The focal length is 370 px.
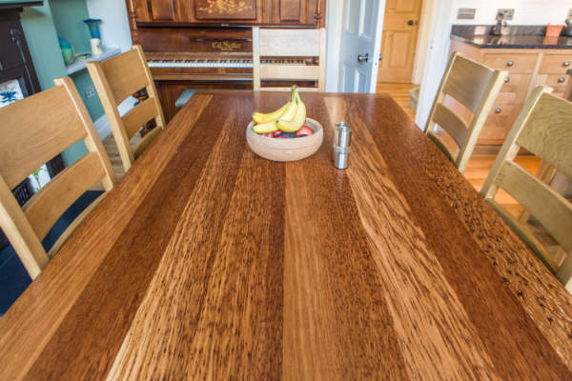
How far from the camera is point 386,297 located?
2.18ft

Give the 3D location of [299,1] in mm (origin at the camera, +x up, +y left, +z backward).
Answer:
(1463, -107, -2852)

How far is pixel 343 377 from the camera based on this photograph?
530mm

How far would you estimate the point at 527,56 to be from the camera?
9.41 feet

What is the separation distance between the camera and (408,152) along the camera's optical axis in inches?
47.9

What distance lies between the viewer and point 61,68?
2697 millimetres

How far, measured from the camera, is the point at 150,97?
1635mm

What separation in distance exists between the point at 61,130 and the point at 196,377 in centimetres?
77

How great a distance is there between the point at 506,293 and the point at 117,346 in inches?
26.3

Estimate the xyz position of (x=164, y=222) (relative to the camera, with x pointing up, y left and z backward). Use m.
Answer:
(-0.07, 0.28, -0.86)

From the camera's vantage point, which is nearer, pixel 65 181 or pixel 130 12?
pixel 65 181

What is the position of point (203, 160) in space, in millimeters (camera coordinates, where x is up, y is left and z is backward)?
(94, 258, -1156)

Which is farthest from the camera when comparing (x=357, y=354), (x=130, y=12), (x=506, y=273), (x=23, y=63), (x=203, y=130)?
(x=130, y=12)

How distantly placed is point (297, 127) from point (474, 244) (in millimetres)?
610

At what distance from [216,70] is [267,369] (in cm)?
266

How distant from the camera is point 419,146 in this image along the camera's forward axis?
49.6 inches

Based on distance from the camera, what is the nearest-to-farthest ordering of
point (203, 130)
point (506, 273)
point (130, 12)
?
point (506, 273), point (203, 130), point (130, 12)

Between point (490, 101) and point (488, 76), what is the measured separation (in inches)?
3.5

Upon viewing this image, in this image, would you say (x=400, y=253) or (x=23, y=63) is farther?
(x=23, y=63)

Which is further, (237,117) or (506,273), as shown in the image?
(237,117)

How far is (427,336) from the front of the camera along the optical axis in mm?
591

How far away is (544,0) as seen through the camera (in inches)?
124

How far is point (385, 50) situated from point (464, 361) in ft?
18.6
